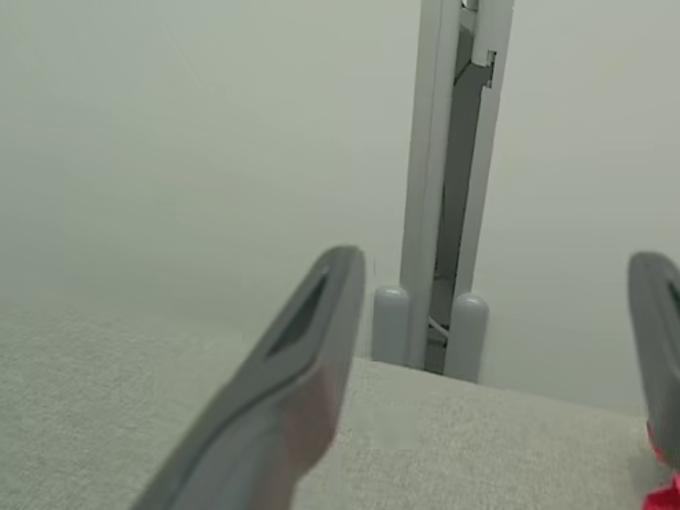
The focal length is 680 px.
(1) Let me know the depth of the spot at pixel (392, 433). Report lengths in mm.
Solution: That's 361 mm.
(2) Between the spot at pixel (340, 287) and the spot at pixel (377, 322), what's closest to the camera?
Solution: I'd say the spot at pixel (340, 287).
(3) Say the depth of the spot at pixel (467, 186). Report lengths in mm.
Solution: Somewhere near 694 mm.
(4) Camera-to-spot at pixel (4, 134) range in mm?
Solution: Approximately 816 mm.
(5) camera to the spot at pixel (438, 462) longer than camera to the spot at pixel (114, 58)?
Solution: Nope.
